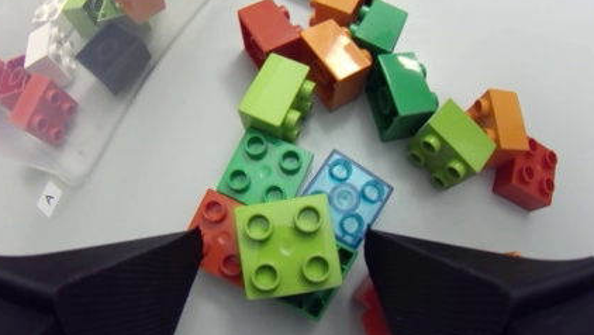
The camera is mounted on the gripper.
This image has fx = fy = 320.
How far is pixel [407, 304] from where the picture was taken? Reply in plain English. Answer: Approximately 76 millimetres.
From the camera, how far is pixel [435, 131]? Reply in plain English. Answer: Roughly 126 millimetres.
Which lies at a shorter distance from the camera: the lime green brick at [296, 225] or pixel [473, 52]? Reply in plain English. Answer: I'd say the lime green brick at [296, 225].
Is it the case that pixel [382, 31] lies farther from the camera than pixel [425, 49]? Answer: No.
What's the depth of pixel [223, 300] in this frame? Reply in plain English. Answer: Somewhere near 134 millimetres.
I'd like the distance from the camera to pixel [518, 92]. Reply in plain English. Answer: 168 millimetres.
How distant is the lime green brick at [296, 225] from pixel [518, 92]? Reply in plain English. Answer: My estimate is 173 millimetres.
